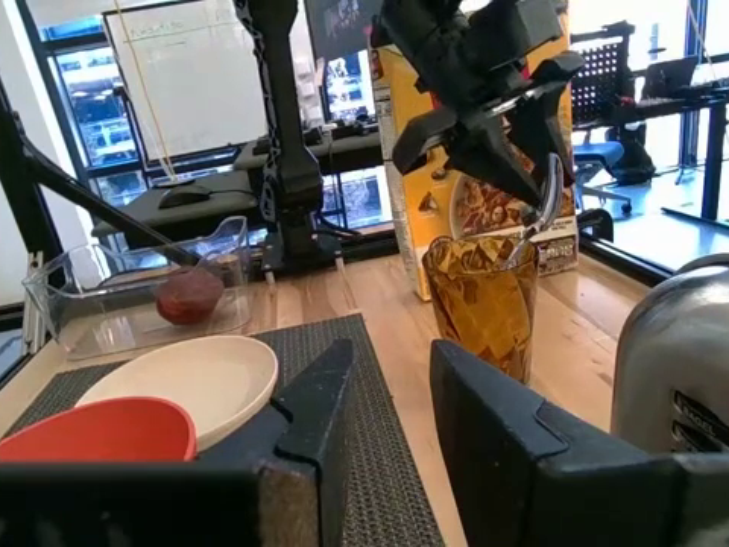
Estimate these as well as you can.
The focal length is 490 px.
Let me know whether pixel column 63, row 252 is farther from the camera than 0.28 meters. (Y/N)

Y.

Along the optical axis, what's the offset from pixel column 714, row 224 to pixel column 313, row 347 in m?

-2.7

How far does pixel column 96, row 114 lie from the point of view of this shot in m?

3.4

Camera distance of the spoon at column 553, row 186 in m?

0.4

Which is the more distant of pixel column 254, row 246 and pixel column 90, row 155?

pixel column 90, row 155

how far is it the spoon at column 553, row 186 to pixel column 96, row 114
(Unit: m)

3.8

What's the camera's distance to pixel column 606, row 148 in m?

3.6

